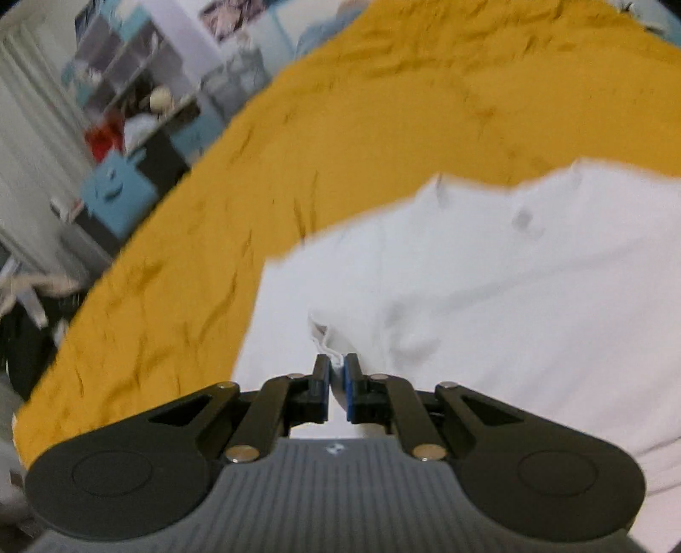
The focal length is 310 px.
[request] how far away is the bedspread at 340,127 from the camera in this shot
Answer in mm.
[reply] approx. 578 mm
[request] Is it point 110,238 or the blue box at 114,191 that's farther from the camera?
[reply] point 110,238
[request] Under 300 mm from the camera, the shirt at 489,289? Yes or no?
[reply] yes
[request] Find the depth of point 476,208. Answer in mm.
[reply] approx. 276 mm
